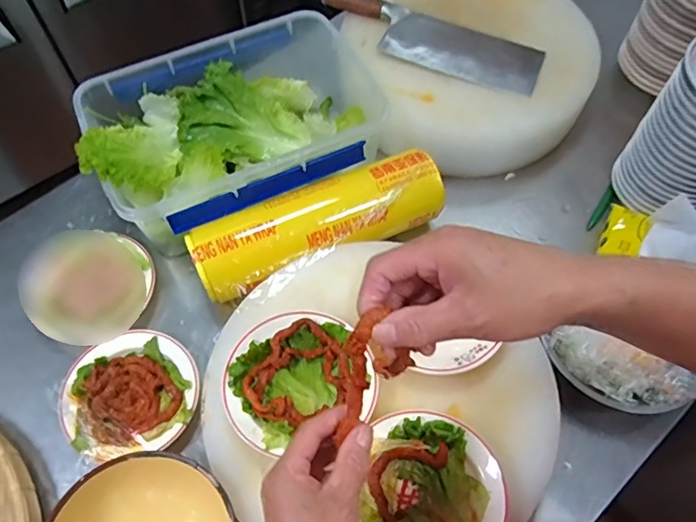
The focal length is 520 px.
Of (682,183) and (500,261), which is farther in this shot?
(682,183)

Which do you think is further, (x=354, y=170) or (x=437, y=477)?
(x=354, y=170)

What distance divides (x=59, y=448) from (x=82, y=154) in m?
0.335

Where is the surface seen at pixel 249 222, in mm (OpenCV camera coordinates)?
(-118, -43, 620)

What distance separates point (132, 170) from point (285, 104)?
253 millimetres

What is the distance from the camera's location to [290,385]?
0.512 m

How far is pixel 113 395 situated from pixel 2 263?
0.267m

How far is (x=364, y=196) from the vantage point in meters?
0.652

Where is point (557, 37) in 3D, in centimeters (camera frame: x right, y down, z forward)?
(31.5, -33.1, 82.4)

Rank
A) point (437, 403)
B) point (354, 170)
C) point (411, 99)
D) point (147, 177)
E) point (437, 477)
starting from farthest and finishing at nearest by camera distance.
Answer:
point (411, 99) → point (354, 170) → point (147, 177) → point (437, 403) → point (437, 477)

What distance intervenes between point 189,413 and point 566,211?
58.7cm

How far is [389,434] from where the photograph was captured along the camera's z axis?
0.485 m

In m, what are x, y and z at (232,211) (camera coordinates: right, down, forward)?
(-0.142, -0.057, 0.640)

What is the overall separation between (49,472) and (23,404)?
0.292ft

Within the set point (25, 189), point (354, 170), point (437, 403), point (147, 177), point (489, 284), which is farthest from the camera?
point (25, 189)

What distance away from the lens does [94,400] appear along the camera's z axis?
0.566 metres

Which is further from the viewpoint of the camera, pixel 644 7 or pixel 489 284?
pixel 644 7

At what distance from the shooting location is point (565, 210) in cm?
76.4

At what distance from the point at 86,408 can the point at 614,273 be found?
0.541m

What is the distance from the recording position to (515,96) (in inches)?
30.60

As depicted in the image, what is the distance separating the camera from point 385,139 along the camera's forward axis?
764mm

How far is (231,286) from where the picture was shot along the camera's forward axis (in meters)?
0.606

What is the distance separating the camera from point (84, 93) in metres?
0.657
